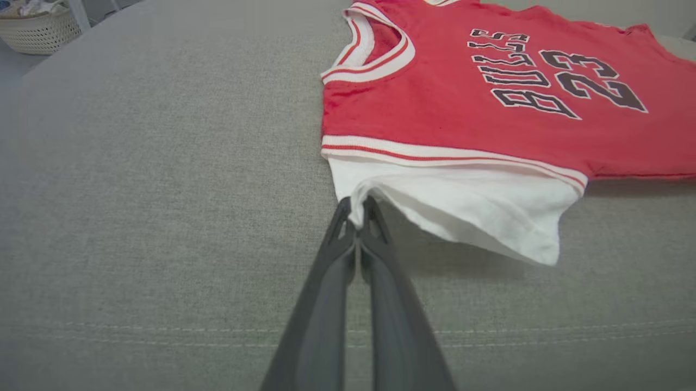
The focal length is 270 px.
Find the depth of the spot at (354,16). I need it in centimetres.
Around 31.1 centimetres.
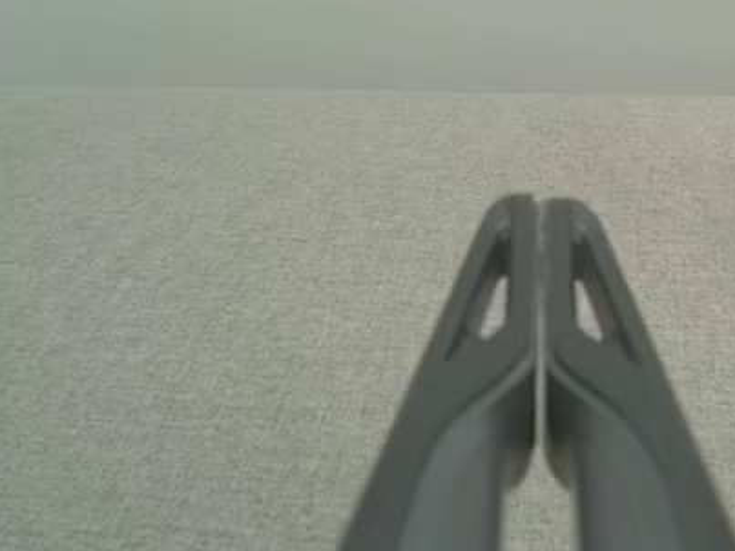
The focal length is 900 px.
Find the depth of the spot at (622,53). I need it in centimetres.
Around 64.8 centimetres.
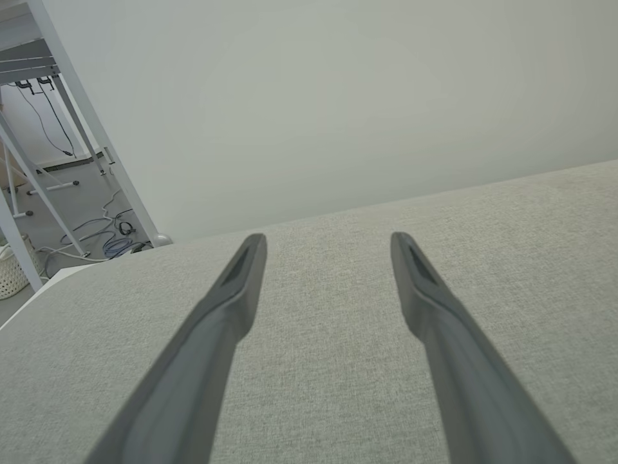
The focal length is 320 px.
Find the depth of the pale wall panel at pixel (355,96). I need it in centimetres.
Around 53.7 centimetres.
